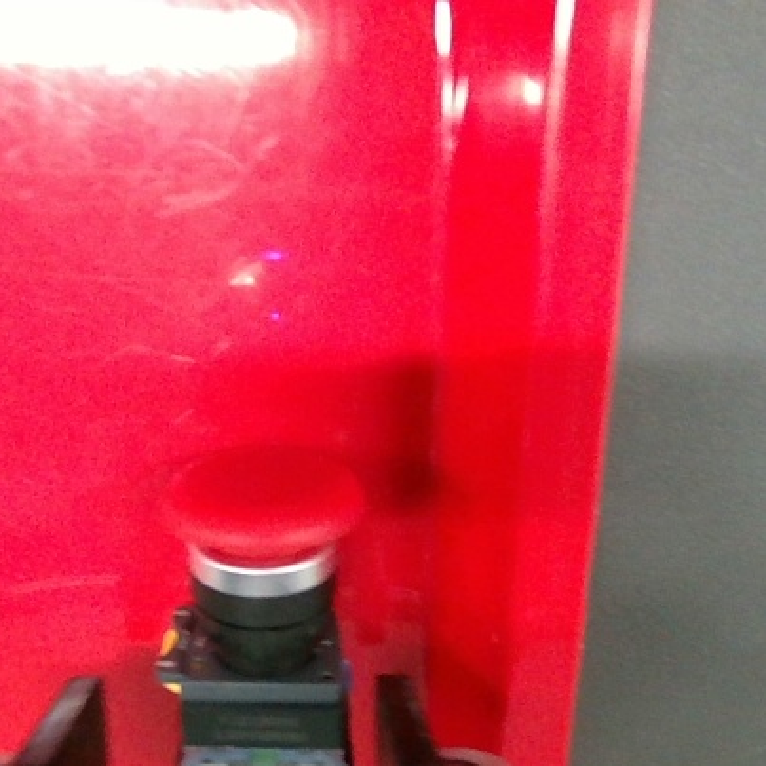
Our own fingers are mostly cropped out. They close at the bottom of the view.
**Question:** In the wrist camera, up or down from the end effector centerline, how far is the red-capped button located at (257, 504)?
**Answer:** up by 5.7 centimetres

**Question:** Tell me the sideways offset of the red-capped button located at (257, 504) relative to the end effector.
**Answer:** right by 0.5 centimetres

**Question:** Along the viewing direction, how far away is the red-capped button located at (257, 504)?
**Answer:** around 13.9 centimetres

